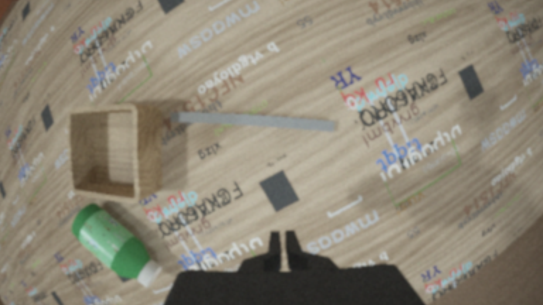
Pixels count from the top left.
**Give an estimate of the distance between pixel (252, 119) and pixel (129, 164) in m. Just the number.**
0.144

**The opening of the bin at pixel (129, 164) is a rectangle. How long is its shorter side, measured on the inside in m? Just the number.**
0.081

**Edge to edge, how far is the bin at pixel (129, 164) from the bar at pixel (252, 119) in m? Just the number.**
0.014

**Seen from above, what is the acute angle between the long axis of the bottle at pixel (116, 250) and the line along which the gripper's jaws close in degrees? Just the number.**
33

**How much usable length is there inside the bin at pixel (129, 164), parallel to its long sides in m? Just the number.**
0.090

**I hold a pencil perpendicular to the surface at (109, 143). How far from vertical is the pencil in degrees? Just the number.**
0

